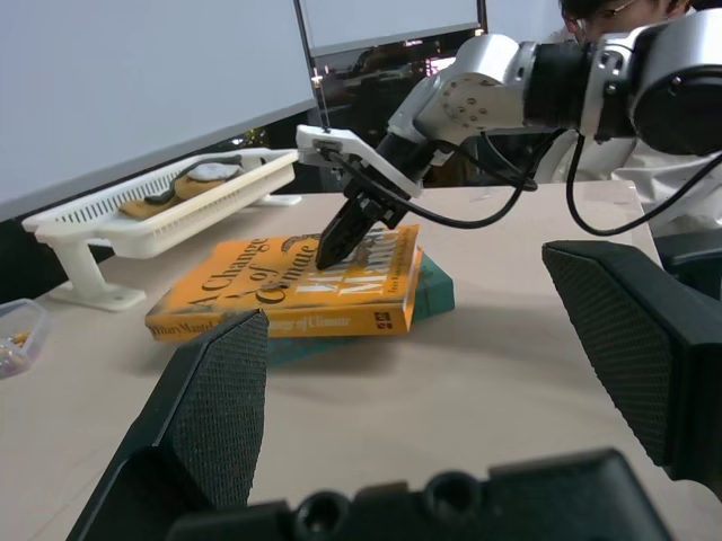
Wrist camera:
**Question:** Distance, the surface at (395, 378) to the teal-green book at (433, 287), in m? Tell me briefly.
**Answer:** Between the surface at (395, 378) and the teal-green book at (433, 287), the distance is 0.101 m.

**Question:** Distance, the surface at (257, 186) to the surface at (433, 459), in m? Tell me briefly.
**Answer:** Between the surface at (257, 186) and the surface at (433, 459), the distance is 0.472 m.

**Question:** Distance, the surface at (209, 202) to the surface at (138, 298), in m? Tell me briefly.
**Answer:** Between the surface at (209, 202) and the surface at (138, 298), the distance is 0.144 m.

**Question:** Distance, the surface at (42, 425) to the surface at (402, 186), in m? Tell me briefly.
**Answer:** Between the surface at (42, 425) and the surface at (402, 186), the distance is 0.356 m.

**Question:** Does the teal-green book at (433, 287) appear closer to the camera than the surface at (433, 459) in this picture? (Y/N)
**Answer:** N.

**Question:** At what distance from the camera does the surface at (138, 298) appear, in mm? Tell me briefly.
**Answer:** From where the picture was taken, the surface at (138, 298) is about 530 mm away.

